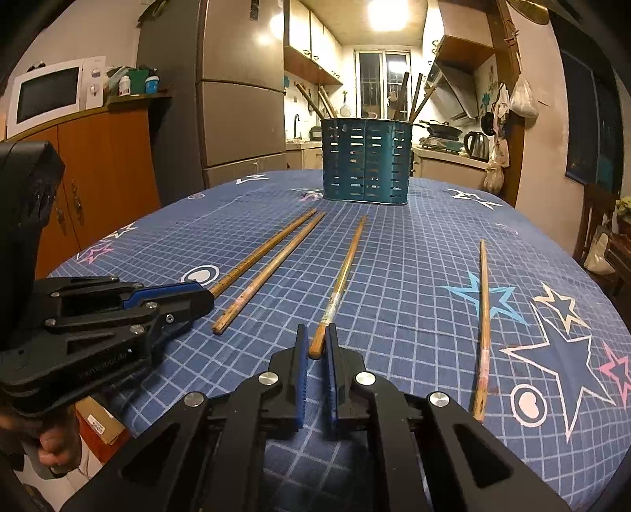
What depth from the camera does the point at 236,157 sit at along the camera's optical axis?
34.69 inches

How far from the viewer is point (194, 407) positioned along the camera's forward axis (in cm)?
6.0

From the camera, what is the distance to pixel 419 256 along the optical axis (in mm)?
217

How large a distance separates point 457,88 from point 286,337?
2.30 m

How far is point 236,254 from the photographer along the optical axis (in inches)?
9.14

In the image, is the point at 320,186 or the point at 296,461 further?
the point at 320,186

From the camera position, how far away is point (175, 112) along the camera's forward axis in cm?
70.7

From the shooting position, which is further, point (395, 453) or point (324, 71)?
point (324, 71)

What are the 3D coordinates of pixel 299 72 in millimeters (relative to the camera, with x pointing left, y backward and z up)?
(162, -2046, 2170)

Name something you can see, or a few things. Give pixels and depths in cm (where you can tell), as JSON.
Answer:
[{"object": "blue slotted utensil holder", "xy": [365, 162], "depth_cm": 34.8}, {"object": "fridge", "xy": [241, 118], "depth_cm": 83.0}, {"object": "microwave", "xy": [51, 95]}, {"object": "wooden cabinet", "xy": [107, 177]}]

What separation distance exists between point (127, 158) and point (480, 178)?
72.51 inches

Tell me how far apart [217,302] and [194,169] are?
0.85 metres

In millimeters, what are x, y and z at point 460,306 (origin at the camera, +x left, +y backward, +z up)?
(-104, -150, -27)

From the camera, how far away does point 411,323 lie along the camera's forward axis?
14.0 centimetres

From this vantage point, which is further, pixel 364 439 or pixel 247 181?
pixel 247 181

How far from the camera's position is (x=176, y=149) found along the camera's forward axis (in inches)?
30.98

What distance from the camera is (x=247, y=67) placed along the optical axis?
2.446 ft

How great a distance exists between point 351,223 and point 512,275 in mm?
197
